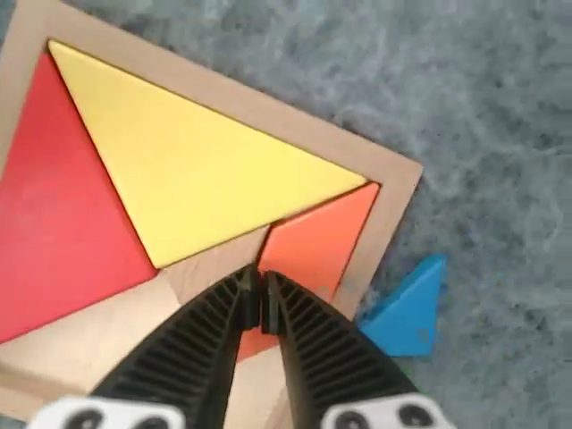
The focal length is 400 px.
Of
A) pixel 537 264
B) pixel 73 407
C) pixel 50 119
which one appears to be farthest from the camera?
pixel 537 264

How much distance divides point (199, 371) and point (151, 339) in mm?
14

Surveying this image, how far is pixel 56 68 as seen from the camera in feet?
0.371

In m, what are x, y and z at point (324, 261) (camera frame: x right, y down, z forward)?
(0.013, 0.016, 0.123)

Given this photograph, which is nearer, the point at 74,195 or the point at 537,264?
the point at 74,195

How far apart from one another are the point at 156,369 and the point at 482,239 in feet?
0.350

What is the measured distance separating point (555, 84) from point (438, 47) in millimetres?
39

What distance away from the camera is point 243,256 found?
12.2cm

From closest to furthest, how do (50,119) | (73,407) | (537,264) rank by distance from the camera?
1. (73,407)
2. (50,119)
3. (537,264)

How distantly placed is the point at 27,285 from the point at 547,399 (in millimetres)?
181

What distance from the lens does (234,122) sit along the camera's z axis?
11.6 centimetres

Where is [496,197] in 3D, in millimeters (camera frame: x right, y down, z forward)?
(69, -4, 131)

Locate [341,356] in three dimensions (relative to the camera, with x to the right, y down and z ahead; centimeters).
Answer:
(1.3, 3.2, 8.9)

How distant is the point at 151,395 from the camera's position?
78 mm

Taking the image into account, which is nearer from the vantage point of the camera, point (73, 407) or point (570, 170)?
point (73, 407)

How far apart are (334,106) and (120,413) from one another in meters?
0.095

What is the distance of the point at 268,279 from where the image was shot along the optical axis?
0.115m

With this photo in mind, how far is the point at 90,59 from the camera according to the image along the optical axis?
11.2 centimetres

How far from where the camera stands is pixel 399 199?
0.398 ft

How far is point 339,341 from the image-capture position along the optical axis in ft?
0.307

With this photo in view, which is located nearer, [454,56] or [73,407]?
[73,407]

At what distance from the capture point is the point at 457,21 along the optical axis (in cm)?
12.0

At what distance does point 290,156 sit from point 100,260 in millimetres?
63
